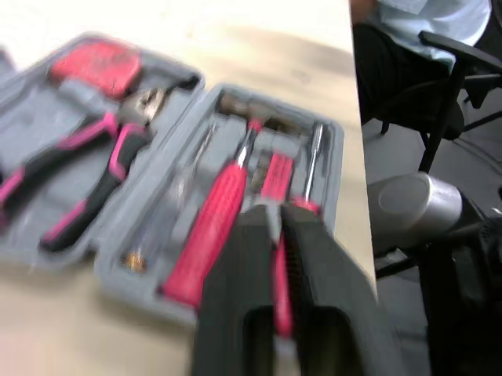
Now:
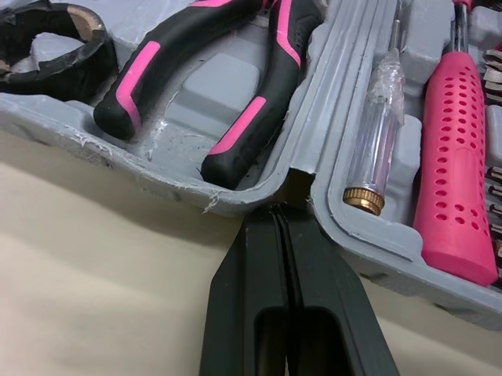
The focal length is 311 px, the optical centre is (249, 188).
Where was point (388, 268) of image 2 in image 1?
[127, 301]
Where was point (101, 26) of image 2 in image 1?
out of view
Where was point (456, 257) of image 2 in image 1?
[174, 293]
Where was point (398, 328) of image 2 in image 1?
[150, 338]
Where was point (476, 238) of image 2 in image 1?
[191, 282]
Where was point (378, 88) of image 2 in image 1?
[169, 190]
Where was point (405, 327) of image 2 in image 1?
[155, 338]
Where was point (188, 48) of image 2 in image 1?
[50, 169]
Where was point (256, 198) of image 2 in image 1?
[60, 264]
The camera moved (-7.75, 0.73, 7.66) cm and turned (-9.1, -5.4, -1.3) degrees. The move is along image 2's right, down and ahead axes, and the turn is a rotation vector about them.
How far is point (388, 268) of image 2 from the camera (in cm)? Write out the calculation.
Same point in image 1: (127, 301)
Lens distortion: small
Without the rotation = (127, 301) rotated by (9.1, 5.4, 1.3) degrees = (162, 243)
Disparity in x = 162 - 388 = -226 px
Pixels from centre = 162 - 249 = -87 px
Depth = (focal length * move right - pixels from centre * move ahead) / disparity = (311 * (-7.75) - (-87) * 7.66) / (-226) = (-2410.25 - (-666.42)) / (-226) = -1743.83 / (-226) = 7.7 cm
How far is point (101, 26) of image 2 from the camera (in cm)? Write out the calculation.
Same point in image 1: out of view, so can't triangulate
Estimated depth ≈ 10.7 cm
